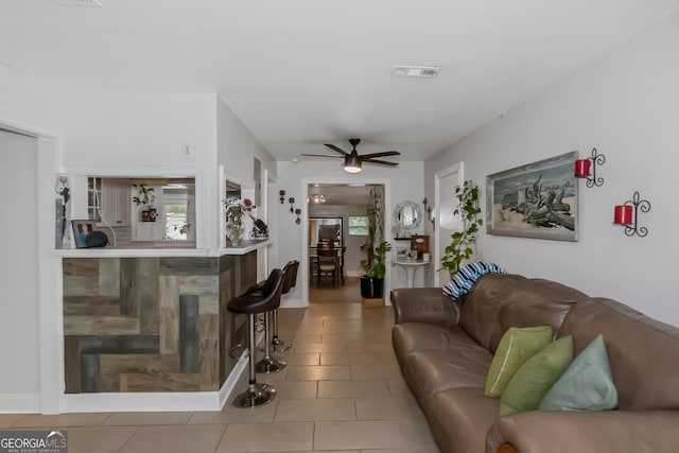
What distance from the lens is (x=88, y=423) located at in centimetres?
247

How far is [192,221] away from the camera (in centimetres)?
371

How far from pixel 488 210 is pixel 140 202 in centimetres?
374

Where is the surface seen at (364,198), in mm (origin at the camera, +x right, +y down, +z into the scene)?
(626, -692, 8742)

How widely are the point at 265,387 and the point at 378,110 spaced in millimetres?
2610

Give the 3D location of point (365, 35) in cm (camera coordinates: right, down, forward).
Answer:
(14, -104, 189)

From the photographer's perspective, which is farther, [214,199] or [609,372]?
[214,199]

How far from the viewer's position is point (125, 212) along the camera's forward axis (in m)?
3.79

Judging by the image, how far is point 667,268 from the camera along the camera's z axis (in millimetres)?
1731

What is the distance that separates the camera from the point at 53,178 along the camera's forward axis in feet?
8.47

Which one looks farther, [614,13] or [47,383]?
[47,383]

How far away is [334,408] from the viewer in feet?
8.60

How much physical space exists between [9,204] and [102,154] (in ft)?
2.48

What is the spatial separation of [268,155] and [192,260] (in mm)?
2679

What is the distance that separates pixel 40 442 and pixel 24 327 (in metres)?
0.84

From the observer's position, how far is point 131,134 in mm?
2691

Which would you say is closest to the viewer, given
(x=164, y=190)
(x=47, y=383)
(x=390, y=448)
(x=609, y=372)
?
(x=609, y=372)

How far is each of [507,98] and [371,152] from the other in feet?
7.74

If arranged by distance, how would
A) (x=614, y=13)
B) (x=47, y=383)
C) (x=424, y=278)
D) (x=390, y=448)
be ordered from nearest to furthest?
(x=614, y=13), (x=390, y=448), (x=47, y=383), (x=424, y=278)

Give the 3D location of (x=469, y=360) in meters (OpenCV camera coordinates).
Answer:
(0.86, 0.89, 2.32)

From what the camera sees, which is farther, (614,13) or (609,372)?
(614,13)

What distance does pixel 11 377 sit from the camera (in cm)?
262

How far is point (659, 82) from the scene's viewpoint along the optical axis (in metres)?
1.76
